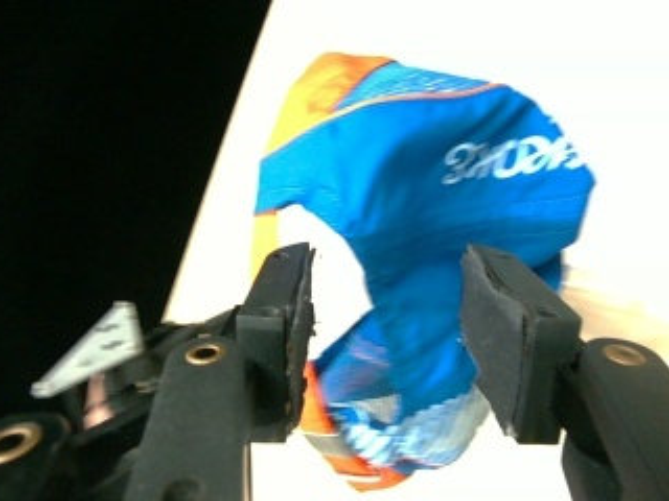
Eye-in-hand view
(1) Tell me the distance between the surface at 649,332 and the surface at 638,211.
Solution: approximately 2.9 inches
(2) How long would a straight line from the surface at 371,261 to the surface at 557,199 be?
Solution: approximately 2.4 inches
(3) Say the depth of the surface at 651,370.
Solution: approximately 2.5 inches
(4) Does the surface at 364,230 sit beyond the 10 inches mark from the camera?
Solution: no
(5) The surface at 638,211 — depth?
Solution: approximately 10.9 inches
